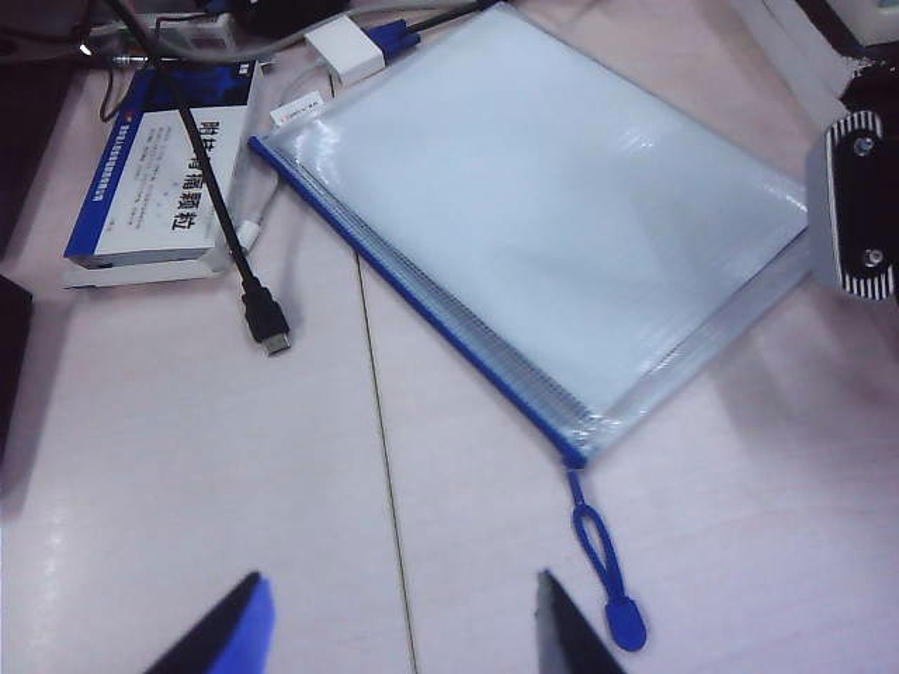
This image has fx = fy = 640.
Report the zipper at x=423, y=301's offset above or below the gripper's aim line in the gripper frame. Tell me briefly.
Shift 3.2 inches down.
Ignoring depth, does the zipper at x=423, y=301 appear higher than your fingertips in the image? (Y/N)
Y.
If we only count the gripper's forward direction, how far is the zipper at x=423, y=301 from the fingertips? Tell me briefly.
Close to 10.6 inches.
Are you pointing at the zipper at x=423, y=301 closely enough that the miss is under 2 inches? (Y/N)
N
